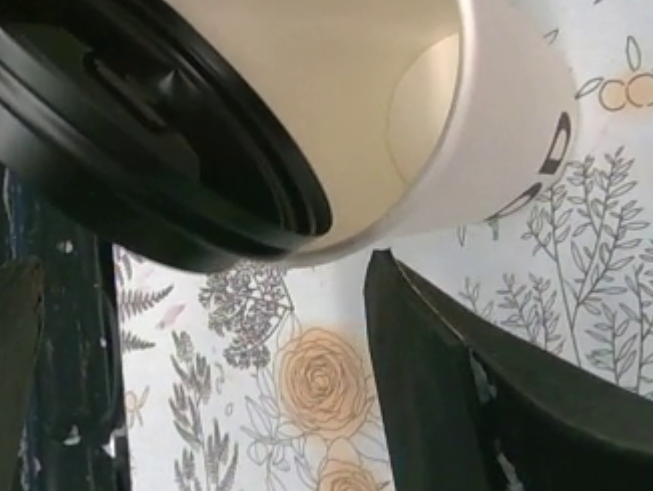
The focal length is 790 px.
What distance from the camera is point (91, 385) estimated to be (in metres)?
0.373

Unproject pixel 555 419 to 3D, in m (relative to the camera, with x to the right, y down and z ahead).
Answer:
(0.022, 0.017, 0.081)

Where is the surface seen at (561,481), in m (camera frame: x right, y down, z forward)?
(0.020, 0.020, 0.074)

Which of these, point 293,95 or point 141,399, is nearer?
point 293,95

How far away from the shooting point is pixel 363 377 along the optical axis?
289 mm

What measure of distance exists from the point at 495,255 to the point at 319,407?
8.8 cm

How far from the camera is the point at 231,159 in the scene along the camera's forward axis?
157mm

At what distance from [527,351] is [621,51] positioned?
6.51 inches

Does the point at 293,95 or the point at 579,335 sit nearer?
the point at 293,95

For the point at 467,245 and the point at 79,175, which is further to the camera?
the point at 467,245

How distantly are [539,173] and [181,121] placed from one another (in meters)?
0.114

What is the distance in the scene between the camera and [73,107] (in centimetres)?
10.2

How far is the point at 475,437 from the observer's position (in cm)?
9.6

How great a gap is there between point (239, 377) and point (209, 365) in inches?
0.64

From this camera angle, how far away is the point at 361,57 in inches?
9.53

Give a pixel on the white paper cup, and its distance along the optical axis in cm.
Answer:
(411, 69), 27.2 cm

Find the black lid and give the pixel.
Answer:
(113, 115)

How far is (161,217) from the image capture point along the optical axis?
110 mm

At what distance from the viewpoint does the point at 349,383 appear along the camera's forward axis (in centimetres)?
29.2
